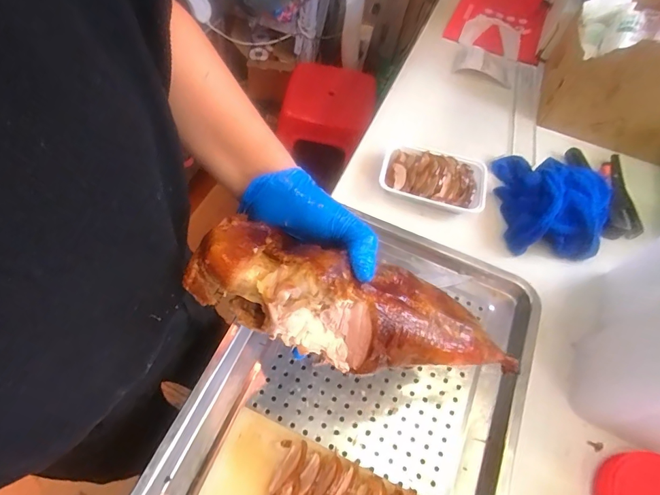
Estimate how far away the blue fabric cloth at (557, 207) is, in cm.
62.2
